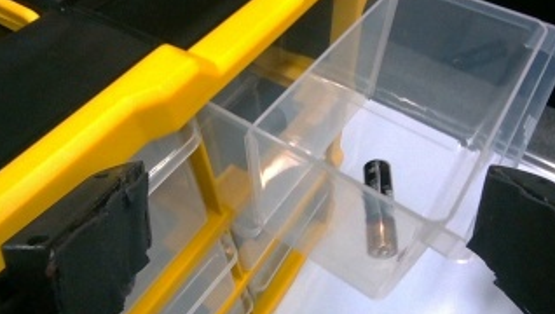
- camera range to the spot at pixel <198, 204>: 0.180 m
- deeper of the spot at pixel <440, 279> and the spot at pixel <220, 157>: the spot at pixel <440, 279>
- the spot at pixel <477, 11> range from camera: 0.169 m
